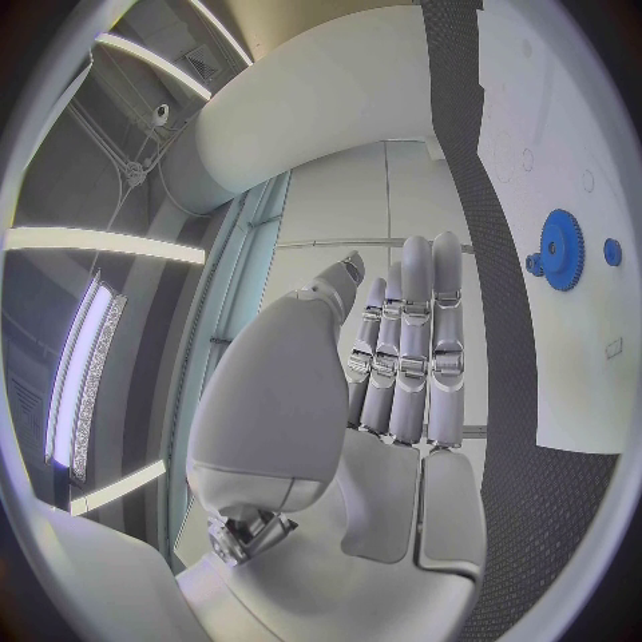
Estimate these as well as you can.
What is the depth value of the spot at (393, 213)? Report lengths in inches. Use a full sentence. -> From where the picture was taken, the spot at (393, 213) is about 47.1 inches away.
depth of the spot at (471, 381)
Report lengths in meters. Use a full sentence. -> The distance between the lens and the spot at (471, 381) is 0.842 meters.
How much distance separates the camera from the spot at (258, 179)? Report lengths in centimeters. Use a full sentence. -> Seen from the camera, the spot at (258, 179) lies at a depth of 135.1 centimeters.
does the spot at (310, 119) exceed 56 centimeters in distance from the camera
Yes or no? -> Yes
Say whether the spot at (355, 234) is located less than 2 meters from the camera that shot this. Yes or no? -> Yes
